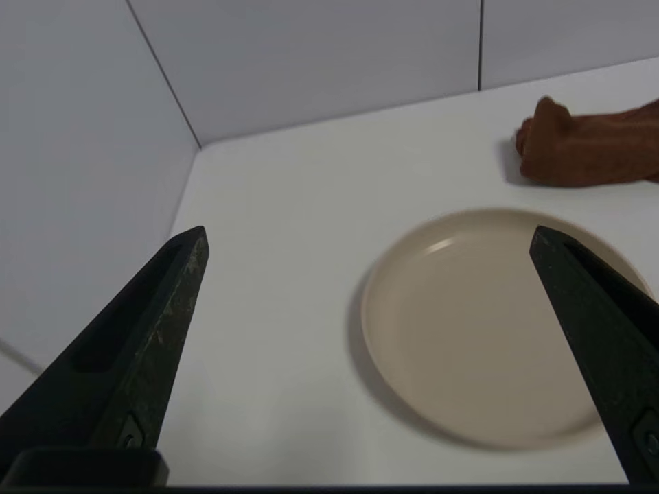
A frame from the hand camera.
Input: What's the spatial distance between the spot at (443, 370) and the spot at (479, 425), in centimeters? No need to be exact.
Output: 4
Input: What's the spatial distance between the spot at (162, 226) and the spot at (274, 374), in centimeters? No need to be exact.
Output: 24
Input: What's the spatial distance between the spot at (388, 107) and the spot at (234, 396), in centimeters? No need to be exact.
Output: 40
Input: When you look at this photo, can you tell me which of the two, the spot at (317, 64) or the spot at (234, 396), is positioned farther away from the camera that took it?
Output: spot at (317, 64)
Input: What's the camera's distance to the spot at (479, 425), in centimeters? No need to be exact.
Output: 30
Input: Can you tell how far the spot at (443, 370) is from the camera, in centimeters? No need to be exact.
Output: 33
Input: I need the depth offset of the spot at (162, 226) relative to the spot at (274, 374), please. Report lengths in centimeters. No need to be exact.
Output: 14
Input: The spot at (388, 107) — depth, in centimeters? No need to be exact.
Output: 57
